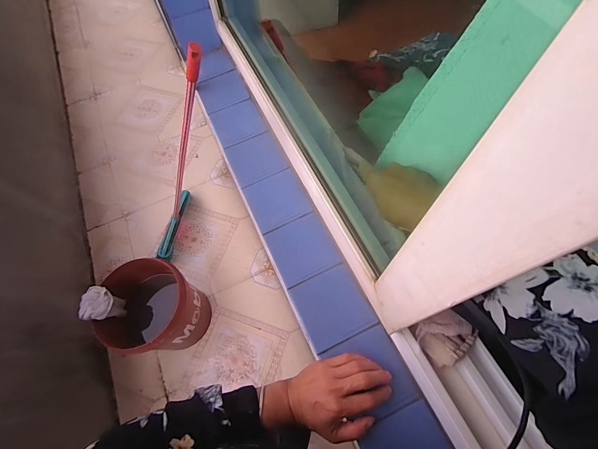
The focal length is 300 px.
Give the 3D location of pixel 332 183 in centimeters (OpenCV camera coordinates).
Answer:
(4.3, -5.3, 39.0)

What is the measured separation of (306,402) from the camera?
36.7cm

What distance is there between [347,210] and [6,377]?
1133 millimetres

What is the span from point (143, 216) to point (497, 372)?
5.408ft

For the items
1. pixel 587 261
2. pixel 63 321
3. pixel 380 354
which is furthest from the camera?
pixel 63 321

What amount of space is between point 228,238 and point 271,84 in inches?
42.33

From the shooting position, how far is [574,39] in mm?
83

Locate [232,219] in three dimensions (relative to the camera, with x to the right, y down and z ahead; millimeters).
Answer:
(-331, -22, 1488)

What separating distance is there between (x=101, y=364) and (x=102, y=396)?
123 mm

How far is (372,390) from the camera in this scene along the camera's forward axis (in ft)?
1.173

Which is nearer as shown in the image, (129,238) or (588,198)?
(588,198)

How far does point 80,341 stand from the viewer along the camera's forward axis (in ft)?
3.883

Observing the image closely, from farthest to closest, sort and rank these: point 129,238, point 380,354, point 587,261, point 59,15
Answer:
point 59,15 > point 129,238 > point 380,354 > point 587,261

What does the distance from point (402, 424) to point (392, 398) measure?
0.030 metres

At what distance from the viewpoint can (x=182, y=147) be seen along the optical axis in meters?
0.840

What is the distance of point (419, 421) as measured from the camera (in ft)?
1.191

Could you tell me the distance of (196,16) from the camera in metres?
0.617

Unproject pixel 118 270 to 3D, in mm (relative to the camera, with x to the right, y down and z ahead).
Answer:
(-641, 164, 1062)

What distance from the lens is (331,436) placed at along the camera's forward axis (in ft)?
1.161

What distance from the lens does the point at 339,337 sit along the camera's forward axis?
1.354 ft

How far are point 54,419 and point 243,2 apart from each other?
1.334m

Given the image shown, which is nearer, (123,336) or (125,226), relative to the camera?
(123,336)

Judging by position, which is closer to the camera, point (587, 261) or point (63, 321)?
point (587, 261)
